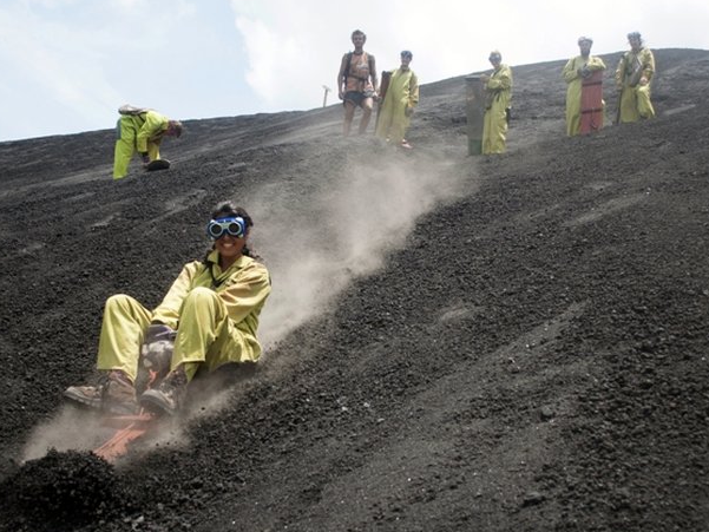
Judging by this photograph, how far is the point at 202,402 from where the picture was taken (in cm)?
467

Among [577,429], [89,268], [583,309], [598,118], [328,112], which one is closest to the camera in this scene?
[577,429]

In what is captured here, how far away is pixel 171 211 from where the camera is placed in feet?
27.5

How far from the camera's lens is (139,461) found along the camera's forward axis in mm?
4086

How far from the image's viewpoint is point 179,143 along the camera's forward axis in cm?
1841

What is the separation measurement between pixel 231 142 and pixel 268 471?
1366 cm

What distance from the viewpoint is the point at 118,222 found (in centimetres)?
818

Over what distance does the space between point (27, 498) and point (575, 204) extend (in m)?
5.23

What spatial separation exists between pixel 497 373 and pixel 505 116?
799 centimetres

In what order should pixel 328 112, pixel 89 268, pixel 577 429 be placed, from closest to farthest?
pixel 577 429
pixel 89 268
pixel 328 112

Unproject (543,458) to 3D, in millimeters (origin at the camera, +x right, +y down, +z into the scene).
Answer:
(803, 818, 3261)

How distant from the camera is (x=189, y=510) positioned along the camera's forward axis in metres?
3.77

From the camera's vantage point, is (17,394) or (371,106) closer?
(17,394)

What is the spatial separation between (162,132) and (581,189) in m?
5.58

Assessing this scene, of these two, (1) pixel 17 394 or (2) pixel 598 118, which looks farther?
(2) pixel 598 118

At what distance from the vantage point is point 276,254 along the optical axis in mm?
7151

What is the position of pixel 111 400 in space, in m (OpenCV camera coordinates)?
(-1.37, 0.76, 4.39)

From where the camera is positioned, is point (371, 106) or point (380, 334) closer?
point (380, 334)

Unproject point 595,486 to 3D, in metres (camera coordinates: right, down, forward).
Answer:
(0.95, 0.87, 3.02)

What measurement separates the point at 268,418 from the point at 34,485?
51.7 inches

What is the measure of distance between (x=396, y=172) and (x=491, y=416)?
6.00 m

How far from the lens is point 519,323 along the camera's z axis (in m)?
4.87

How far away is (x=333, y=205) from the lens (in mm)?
8261
